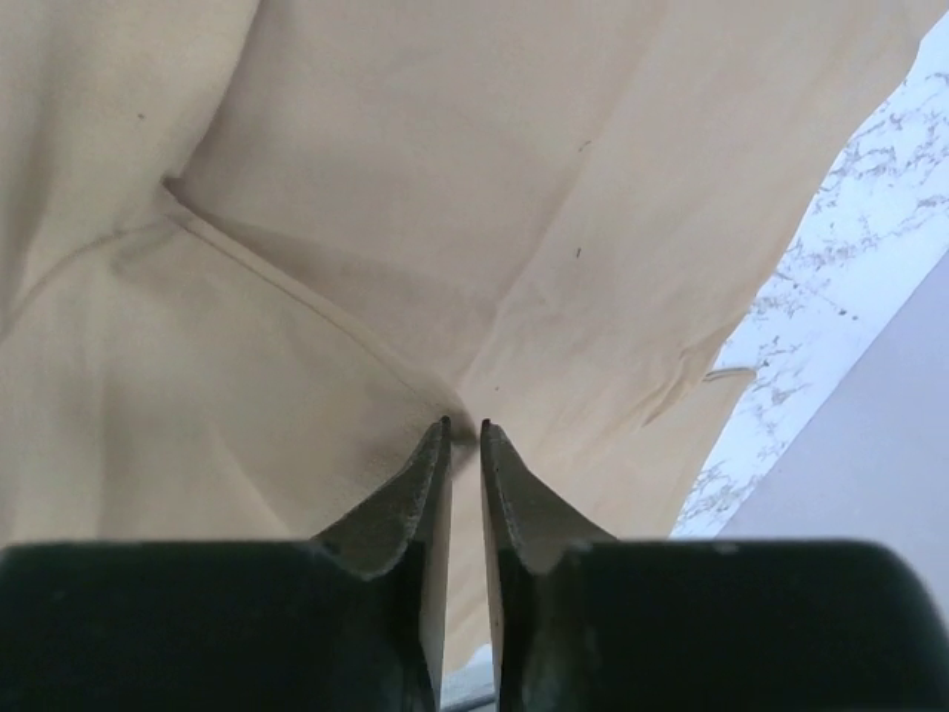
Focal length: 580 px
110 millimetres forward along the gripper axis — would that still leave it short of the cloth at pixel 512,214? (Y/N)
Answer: N
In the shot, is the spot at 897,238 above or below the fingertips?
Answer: above
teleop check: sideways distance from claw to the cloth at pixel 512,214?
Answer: 1.6 centimetres right
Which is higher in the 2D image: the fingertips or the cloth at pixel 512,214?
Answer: the cloth at pixel 512,214
